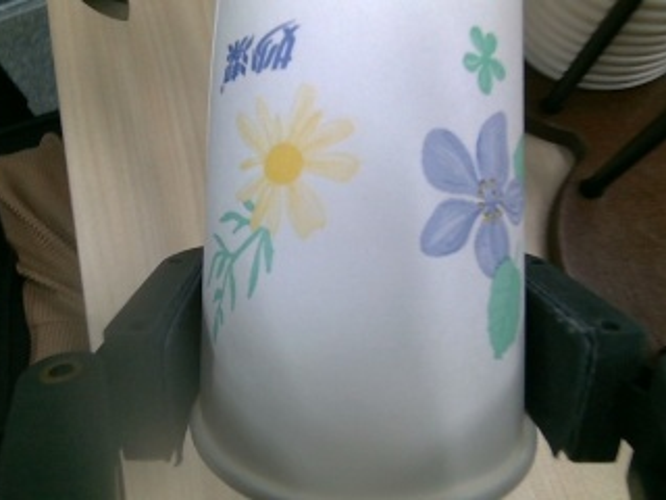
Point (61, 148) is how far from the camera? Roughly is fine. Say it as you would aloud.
Three hundred fourteen millimetres.
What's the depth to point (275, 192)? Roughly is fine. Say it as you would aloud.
Fifty-five millimetres.
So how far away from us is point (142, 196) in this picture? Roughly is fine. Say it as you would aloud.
One hundred ninety-six millimetres.
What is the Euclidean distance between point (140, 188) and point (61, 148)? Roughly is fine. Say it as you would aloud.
One hundred sixty-six millimetres.
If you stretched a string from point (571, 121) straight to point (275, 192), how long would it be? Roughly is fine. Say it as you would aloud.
One hundred sixty-eight millimetres.
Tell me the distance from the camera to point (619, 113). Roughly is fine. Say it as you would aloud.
One hundred eighty-two millimetres.
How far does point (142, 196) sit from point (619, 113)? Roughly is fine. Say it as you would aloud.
One hundred ninety-nine millimetres.
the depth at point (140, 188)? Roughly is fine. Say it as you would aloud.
One hundred ninety-eight millimetres.
